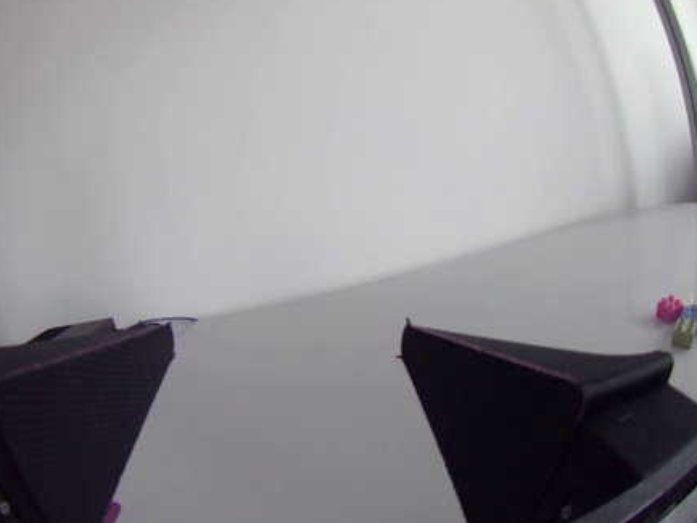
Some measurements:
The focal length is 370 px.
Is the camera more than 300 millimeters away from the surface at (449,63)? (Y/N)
Y
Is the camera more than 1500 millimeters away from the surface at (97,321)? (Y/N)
N
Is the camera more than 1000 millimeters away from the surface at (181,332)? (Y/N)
N
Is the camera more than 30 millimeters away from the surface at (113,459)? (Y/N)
Y
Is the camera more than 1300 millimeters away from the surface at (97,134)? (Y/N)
N
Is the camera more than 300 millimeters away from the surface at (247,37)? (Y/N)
Y
